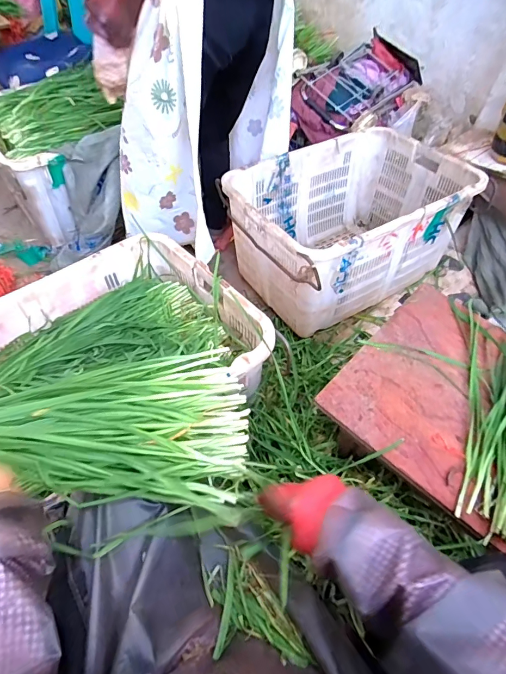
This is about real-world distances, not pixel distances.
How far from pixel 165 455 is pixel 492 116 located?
1.91 meters

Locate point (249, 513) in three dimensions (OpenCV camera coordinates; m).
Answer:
(-0.004, 0.207, 0.464)

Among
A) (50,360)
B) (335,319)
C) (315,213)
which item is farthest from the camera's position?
(315,213)

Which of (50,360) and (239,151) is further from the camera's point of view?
(239,151)

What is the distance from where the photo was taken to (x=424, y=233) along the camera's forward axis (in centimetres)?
117.9

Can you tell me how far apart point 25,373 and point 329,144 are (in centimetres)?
118.0

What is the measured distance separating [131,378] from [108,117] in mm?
1114

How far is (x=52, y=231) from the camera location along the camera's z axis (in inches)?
53.01

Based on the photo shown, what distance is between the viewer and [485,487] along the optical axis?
57.9 cm

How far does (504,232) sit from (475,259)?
134mm

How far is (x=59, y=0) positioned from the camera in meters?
1.74

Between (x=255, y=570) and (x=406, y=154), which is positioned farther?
(x=406, y=154)

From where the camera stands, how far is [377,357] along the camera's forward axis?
71.3 centimetres

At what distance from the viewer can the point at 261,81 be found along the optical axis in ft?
4.13

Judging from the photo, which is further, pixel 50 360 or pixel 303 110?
pixel 303 110

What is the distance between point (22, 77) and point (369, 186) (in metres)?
1.45

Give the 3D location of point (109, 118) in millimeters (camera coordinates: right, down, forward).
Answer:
(-452, -689, 1247)

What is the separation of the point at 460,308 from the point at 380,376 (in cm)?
25.4

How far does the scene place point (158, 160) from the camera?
40.12 inches

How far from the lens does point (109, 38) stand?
814 millimetres

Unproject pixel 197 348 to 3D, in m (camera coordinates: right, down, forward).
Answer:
(-0.106, 0.021, 0.762)

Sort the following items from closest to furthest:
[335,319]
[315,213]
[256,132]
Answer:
[335,319] < [256,132] < [315,213]

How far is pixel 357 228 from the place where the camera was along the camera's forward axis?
1.66 meters
